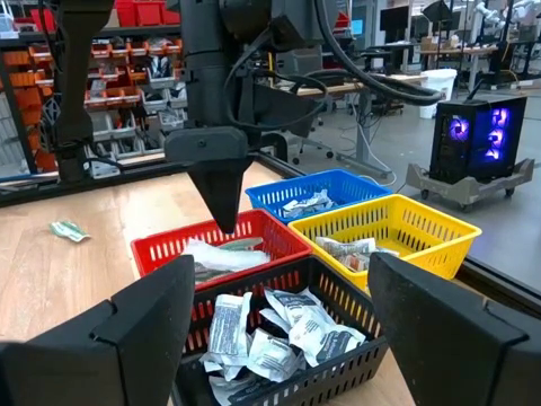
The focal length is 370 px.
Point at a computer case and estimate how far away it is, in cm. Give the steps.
Pixel: (477, 130)
Edges: (472, 176), (482, 101)
Apparent size = √((482 - 472)² + (176 - 101)²) = 76 px
Actual size ≈ 44.7 cm
Distance = focal length × actual size / apparent size = 370 × 44.7 / 76 = 217.6 cm
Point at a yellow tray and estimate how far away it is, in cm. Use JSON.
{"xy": [429, 237], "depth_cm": 38.8}
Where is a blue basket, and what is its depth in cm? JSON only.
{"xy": [349, 187], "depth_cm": 50.3}
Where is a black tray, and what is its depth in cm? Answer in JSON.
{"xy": [325, 381], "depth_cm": 24.0}
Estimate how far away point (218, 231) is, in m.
0.408
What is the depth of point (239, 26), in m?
0.265
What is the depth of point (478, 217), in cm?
212.7
